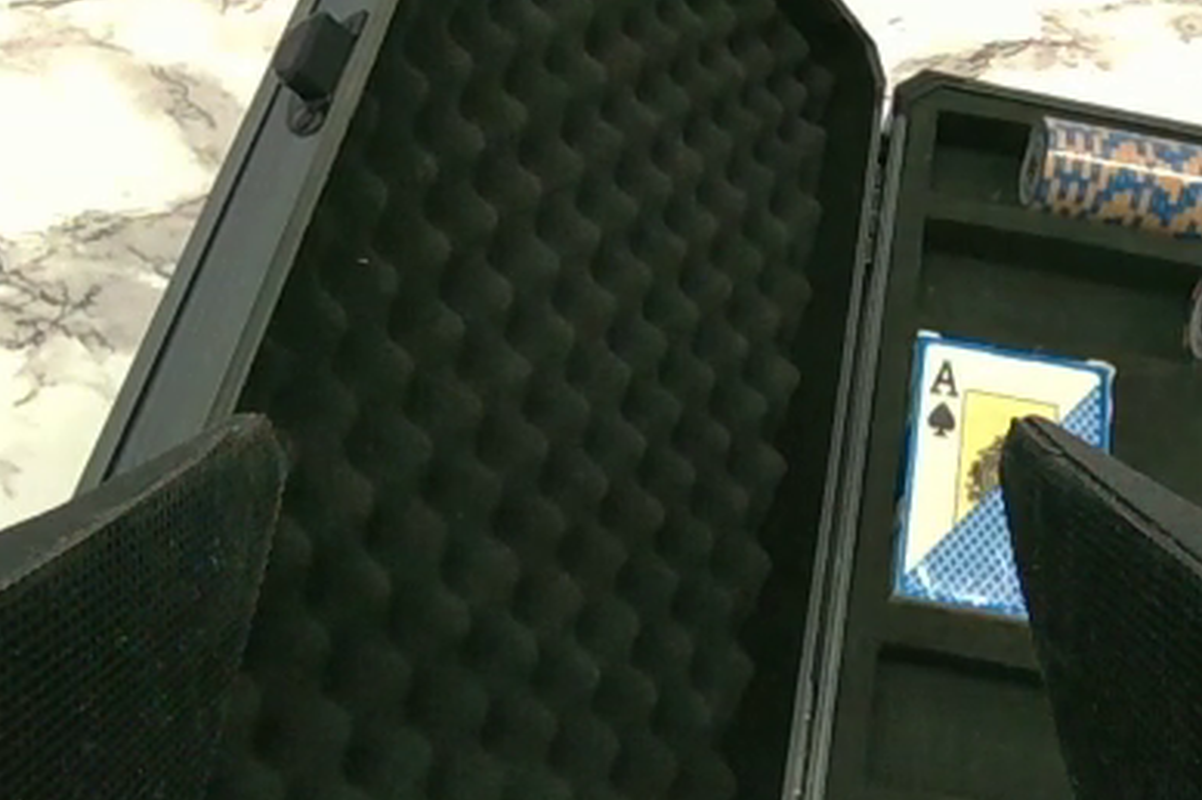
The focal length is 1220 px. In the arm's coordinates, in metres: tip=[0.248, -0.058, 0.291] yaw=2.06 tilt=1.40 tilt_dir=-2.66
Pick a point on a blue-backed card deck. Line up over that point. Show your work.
Blue-backed card deck: at (953, 545)
Going straight down, the gripper lands at: (611, 741)
Error right in the image ≈ 0.104 m
Error up in the image ≈ 0.061 m
Image right, in the arm's axes = (cos(yaw), sin(yaw)) = (cos(2.06), sin(2.06)) = (-0.470, 0.883)
Image up, in the arm's axes = (-sin(yaw), cos(yaw)) = (-0.883, -0.470)
Move = error right * image right + error up * image up = 0.104 * (-0.470, 0.883) + 0.061 * (-0.883, -0.470) = (-0.103, 0.063) m
New position = tip + move = (0.248, -0.058) + (-0.103, 0.063) = (0.145, 0.005) m
Distance to move = sqrt((-0.103)^2 + 0.063^2) = 0.121 m
Lined up already (within 0.02 m)? 0.121 >= 0.02, so no
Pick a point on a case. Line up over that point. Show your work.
Case: at (570, 261)
Going straight down, the gripper lands at: (611, 741)
Error right in the image ≈ -0.016 m
Error up in the image ≈ 0.119 m
Image right, in the arm's axes = (cos(yaw), sin(yaw)) = (cos(2.06), sin(2.06)) = (-0.470, 0.883)
Image up, in the arm's axes = (-sin(yaw), cos(yaw)) = (-0.883, -0.470)
Move = error right * image right + error up * image up = -0.016 * (-0.470, 0.883) + 0.119 * (-0.883, -0.470) = (-0.098, -0.070) m
New position = tip + move = (0.248, -0.058) + (-0.098, -0.070) = (0.150, -0.128) m
Distance to move = sqrt((-0.098)^2 + (-0.070)^2) = 0.120 m
Lined up already (within 0.02 m)? 0.120 >= 0.02, so no
